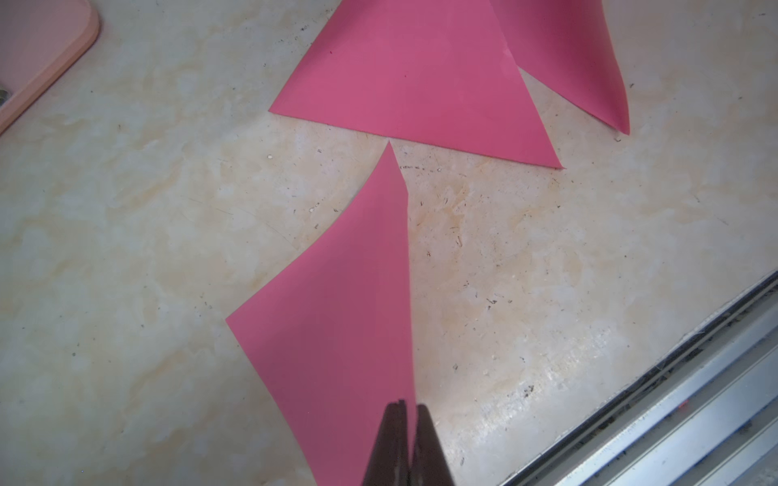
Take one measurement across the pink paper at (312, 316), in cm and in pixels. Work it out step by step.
Real size ≈ 14.0 cm
Edges: (227, 320), (410, 313)
Size in the image = √((410 - 227)² + (320 - 313)²) = 183 px
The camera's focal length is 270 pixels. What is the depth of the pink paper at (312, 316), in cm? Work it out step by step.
Distance = focal length · real size / size in the image = 270 · 14.0 / 183 = 20.7 cm
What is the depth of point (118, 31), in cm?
26.9
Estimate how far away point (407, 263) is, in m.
0.209
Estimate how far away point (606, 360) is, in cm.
19.0
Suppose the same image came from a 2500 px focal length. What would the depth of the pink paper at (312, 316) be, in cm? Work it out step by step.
Distance = focal length · real size / size in the image = 2500 · 14.0 / 183 = 191.3 cm
